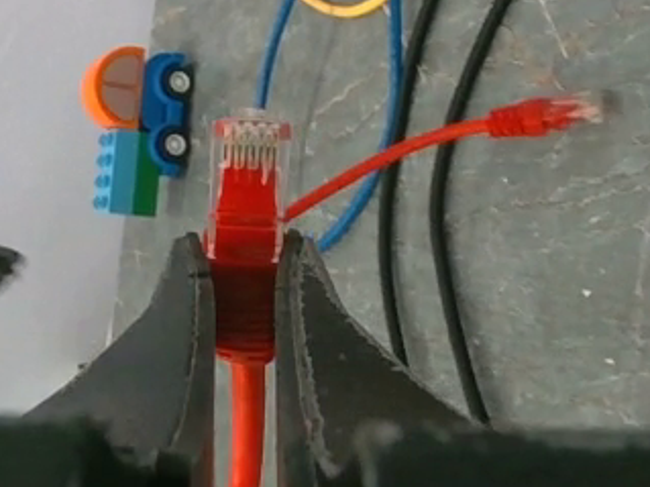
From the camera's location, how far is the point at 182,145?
0.66 metres

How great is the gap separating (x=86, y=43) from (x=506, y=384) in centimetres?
56.8

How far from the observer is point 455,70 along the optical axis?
1.333 feet

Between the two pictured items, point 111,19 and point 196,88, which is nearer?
point 196,88

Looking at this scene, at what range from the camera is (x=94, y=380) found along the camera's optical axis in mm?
87

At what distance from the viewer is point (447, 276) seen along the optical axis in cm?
40.1

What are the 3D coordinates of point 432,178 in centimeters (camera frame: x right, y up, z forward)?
(4.9, 3.1, 40.7)

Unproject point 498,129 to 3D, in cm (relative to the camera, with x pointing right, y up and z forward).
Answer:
(7.2, 4.9, 37.4)

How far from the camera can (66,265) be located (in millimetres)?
832

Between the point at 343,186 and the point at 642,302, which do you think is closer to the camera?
the point at 642,302

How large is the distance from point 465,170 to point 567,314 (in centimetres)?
8.4

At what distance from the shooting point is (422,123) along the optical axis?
1.399ft

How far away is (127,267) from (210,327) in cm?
68.5

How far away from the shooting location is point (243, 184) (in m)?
0.13

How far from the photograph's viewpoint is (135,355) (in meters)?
0.09

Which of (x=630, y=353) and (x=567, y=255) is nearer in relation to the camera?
(x=630, y=353)

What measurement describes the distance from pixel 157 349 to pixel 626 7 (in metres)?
0.28

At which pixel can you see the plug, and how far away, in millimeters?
(249, 204), 131 millimeters
